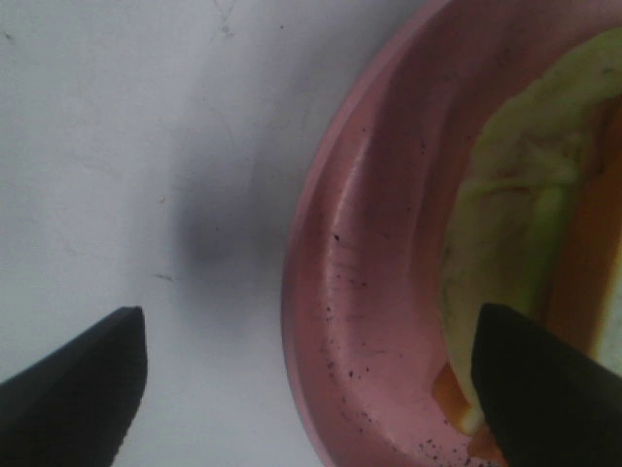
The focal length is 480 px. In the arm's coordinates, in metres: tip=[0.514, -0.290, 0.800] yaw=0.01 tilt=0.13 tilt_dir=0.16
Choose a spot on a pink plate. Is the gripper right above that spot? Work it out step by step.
Pink plate: at (360, 291)
Where the gripper would land: (292, 268)
Error right in the picture ≈ 0.023 m
Error up in the picture ≈ -0.009 m
Picture right, in the arm's axes = (cos(yaw), sin(yaw)) = (cos(0.01), sin(0.01)) = (1.000, 0.010)
Picture up, in the arm's axes = (-sin(yaw), cos(yaw)) = (-0.010, 1.000)
Move = error right * picture right + error up * picture up = 0.023 * (1.000, 0.010) + (-0.009) * (-0.010, 1.000) = (0.023, -0.009) m
Target = tip + move = (0.514, -0.290) + (0.023, -0.009) = (0.537, -0.299) m
Length of the move = sqrt(0.023^2 + (-0.009)^2) = 0.025 m
Lined up (within 0.02 m)? 0.025 >= 0.02, so no
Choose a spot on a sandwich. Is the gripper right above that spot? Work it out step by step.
Sandwich: at (515, 213)
Where the gripper would land: (292, 268)
Error right in the picture ≈ 0.060 m
Error up in the picture ≈ 0.024 m
Picture right, in the arm's axes = (cos(yaw), sin(yaw)) = (cos(0.01), sin(0.01)) = (1.000, 0.010)
Picture up, in the arm's axes = (-sin(yaw), cos(yaw)) = (-0.010, 1.000)
Move = error right * picture right + error up * picture up = 0.060 * (1.000, 0.010) + 0.024 * (-0.010, 1.000) = (0.060, 0.025) m
Target = tip + move = (0.514, -0.290) + (0.060, 0.025) = (0.574, -0.265) m
Length of the move = sqrt(0.060^2 + 0.025^2) = 0.065 m
Lined up (within 0.02 m)? 0.065 >= 0.02, so no
